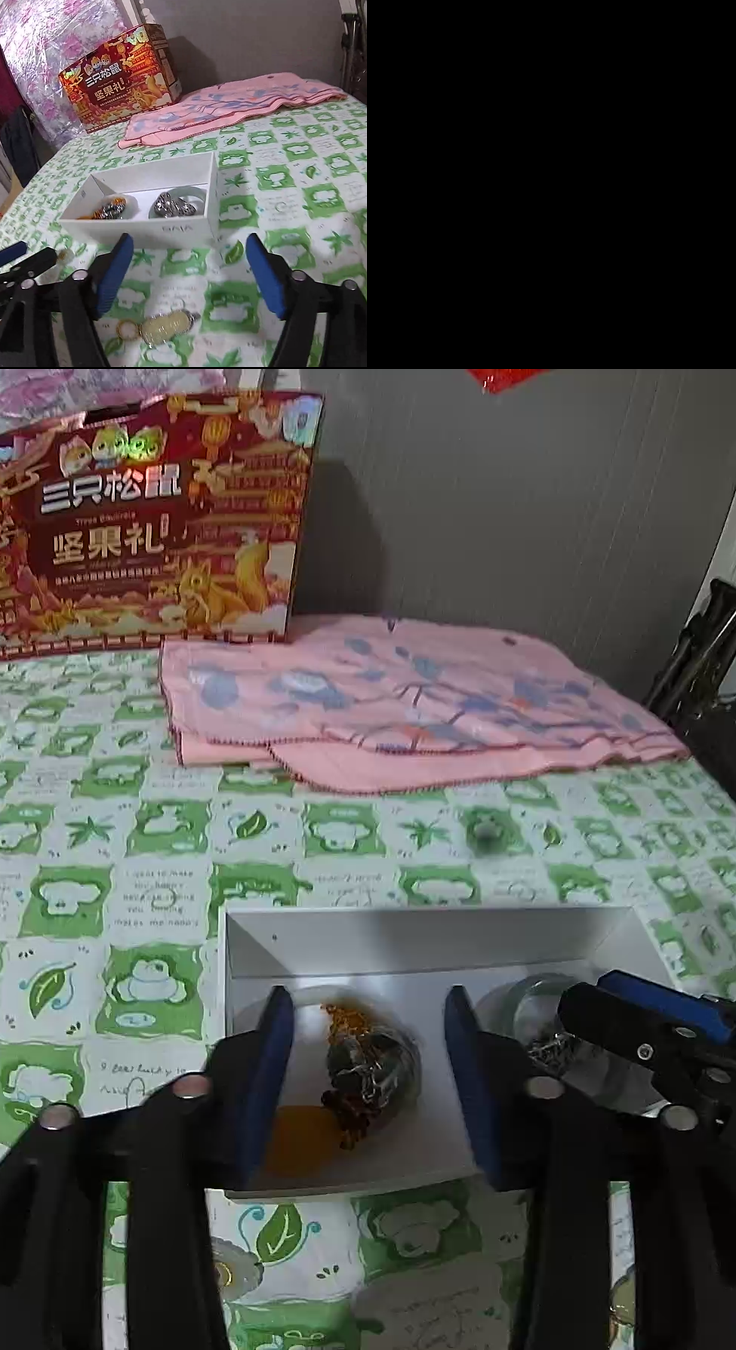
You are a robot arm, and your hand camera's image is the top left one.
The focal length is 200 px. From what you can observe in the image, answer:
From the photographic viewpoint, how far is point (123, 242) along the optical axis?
103mm

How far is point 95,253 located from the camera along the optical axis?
0.204m

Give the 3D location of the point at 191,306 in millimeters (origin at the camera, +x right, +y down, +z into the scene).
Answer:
(6, 96, 130)

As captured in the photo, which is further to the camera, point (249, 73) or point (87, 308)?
point (249, 73)

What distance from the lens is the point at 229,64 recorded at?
23.92 inches

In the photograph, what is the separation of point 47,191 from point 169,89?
17.17 inches

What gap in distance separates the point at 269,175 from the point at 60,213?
335 mm

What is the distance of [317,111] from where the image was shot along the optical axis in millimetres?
303

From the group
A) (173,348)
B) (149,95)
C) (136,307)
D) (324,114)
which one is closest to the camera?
(173,348)

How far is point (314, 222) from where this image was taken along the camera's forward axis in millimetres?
148

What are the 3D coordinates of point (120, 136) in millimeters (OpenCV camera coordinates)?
(-166, -124, 483)

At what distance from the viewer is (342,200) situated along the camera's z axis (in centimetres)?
15.0

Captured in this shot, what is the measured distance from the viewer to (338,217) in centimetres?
13.9

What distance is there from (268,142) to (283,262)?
8.86 inches

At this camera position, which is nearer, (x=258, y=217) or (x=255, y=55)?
(x=258, y=217)

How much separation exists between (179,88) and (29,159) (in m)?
0.885

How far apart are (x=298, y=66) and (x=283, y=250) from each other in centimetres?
71.9

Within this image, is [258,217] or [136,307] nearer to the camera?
[136,307]

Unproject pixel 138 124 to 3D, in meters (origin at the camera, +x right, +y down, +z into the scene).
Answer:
(-0.114, -0.152, 0.471)

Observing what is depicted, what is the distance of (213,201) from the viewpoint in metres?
0.174

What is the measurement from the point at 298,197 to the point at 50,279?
1.017 ft

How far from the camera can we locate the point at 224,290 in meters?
0.133

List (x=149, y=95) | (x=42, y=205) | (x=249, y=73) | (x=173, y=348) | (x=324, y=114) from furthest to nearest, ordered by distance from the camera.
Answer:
(x=249, y=73)
(x=149, y=95)
(x=42, y=205)
(x=324, y=114)
(x=173, y=348)
